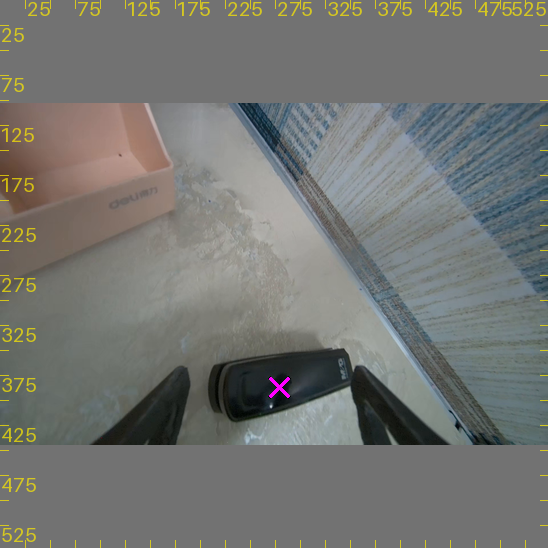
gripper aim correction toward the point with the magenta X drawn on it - 5 mm right, 24 mm down
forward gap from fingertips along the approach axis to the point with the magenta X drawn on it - 14 mm
